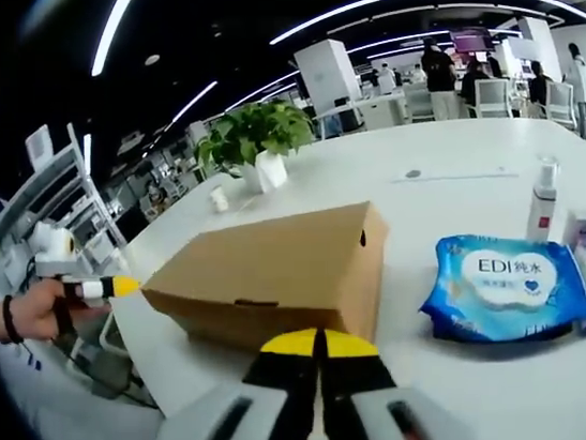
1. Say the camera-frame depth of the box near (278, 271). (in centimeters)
16.7 centimeters
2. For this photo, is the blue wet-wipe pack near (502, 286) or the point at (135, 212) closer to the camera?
the blue wet-wipe pack near (502, 286)
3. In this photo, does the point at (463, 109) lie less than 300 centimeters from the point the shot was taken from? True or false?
true
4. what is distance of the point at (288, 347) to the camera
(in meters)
0.092 meters
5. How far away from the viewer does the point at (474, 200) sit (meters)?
0.284 meters
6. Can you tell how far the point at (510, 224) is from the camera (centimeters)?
20.6 centimeters
